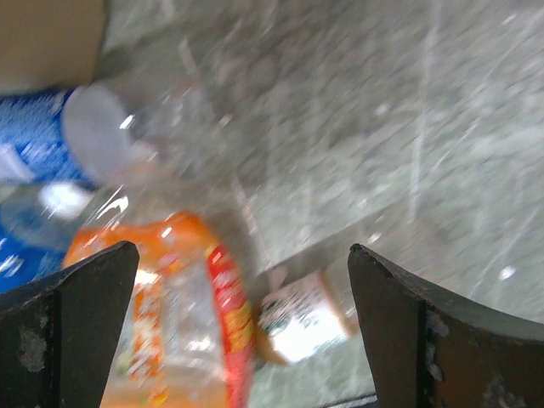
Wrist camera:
depth at pixel column 449, row 42 (mm):
252
distance from camera to pixel column 98, row 382 (mm):
111
pixel column 447, row 238 vs pixel column 412, row 342 farther:
pixel column 447, row 238
